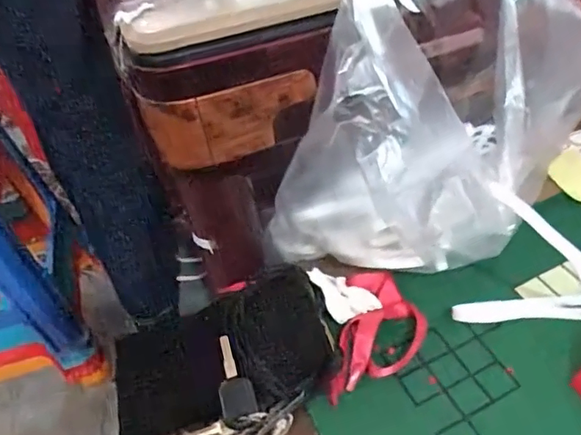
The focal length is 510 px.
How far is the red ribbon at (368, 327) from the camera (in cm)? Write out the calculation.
Edges: (356, 273), (334, 405)
True size ≈ 12.4 cm
Size in pixels = √((356 − 334)² + (405 − 273)²) = 134 px
Distance from the camera = focal length × true size ÷ size in pixels = 510 × 12.4 ÷ 134 = 47.2 cm
